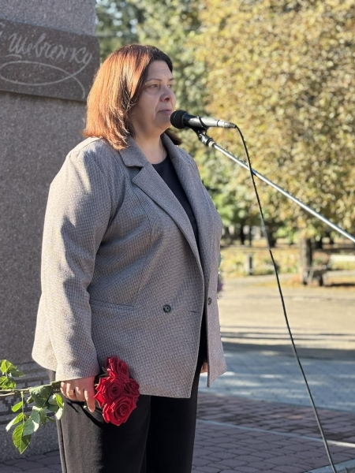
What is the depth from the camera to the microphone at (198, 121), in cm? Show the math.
Edges: (169, 119), (235, 124)
Actual span across the line of sight ≈ 26.6 cm
Span in the image = √((235 - 169)² + (124 - 119)²) = 66 px
Focal length ≈ 920 px
Distance from the camera = focal length × actual span / span in the image = 920 × 26.6 / 66 = 370.8 cm
